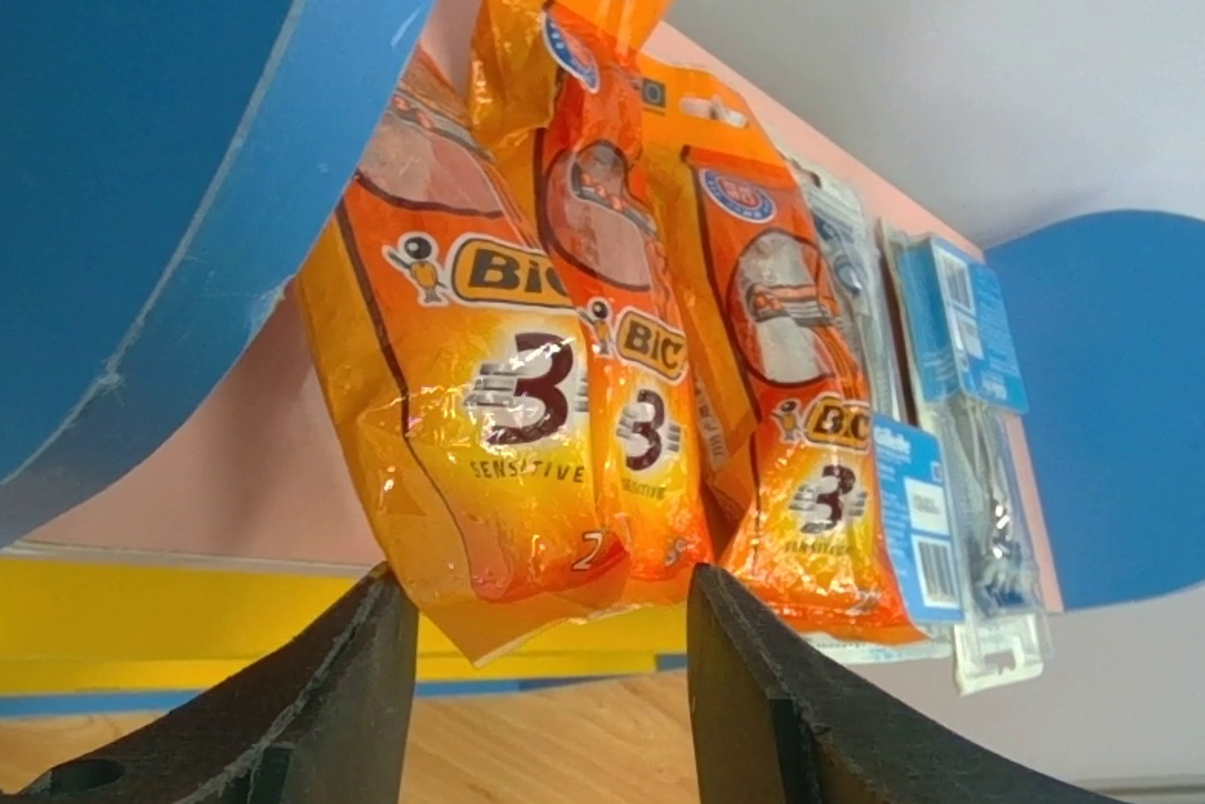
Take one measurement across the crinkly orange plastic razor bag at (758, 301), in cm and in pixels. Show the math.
Actual span ≈ 17.4 cm
Endpoints: (712, 76), (828, 633)
Span in pixels = √((828 - 712)² + (633 - 76)²) = 569 px
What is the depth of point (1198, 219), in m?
0.48
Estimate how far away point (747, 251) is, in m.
0.28
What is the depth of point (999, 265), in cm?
54.0
